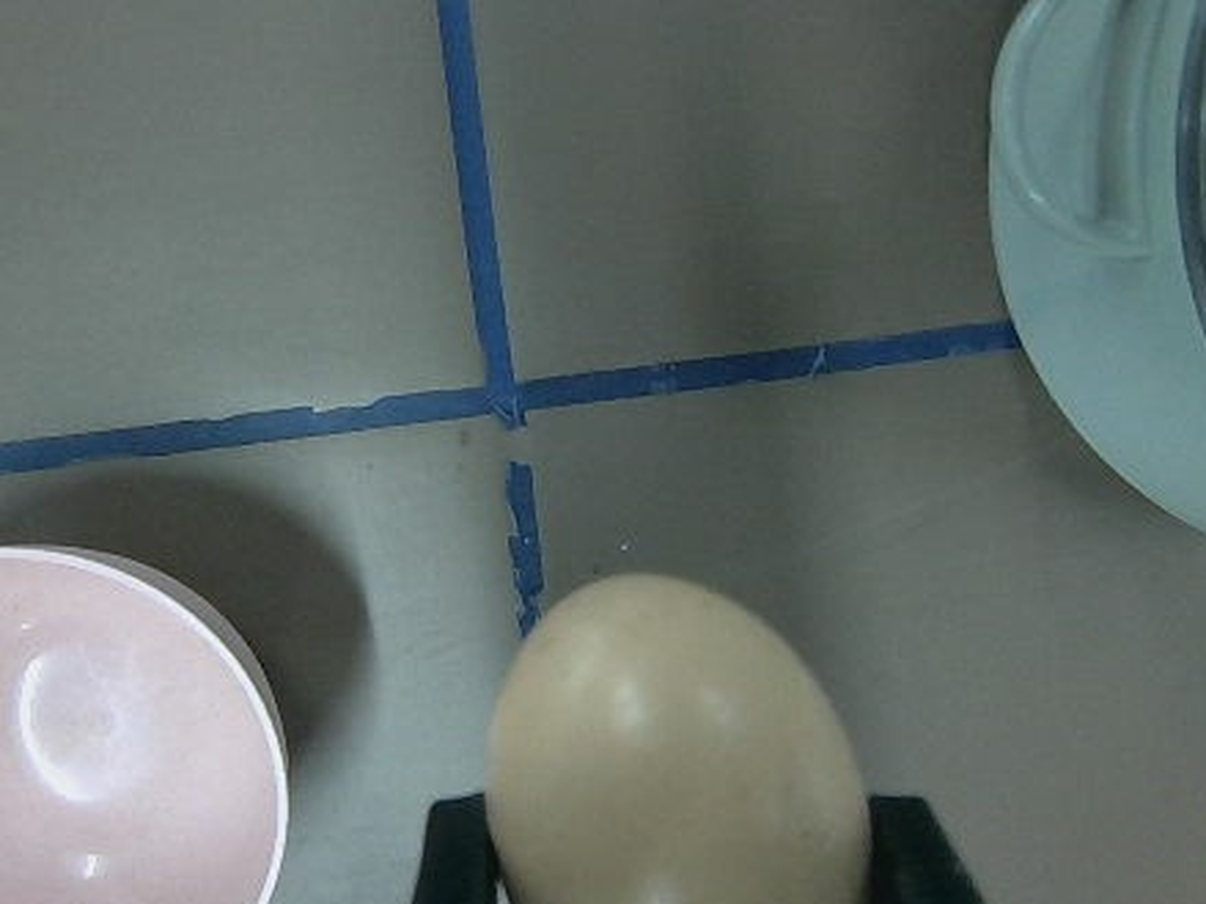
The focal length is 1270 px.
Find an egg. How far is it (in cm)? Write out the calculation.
Pixel: (671, 789)
Edges: (490, 822), (866, 822)
Size in pixels = 866 - 490 = 376 px
Physical size ~ 4.3 cm
Depth = focal length * physical size / size in pixels = 1270 * 4.3 / 376 = 14.5 cm
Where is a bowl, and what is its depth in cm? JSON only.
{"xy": [17, 789], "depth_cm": 41.7}
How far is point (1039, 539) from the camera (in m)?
0.433
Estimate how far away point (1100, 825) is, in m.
0.446
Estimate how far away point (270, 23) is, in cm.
40.2
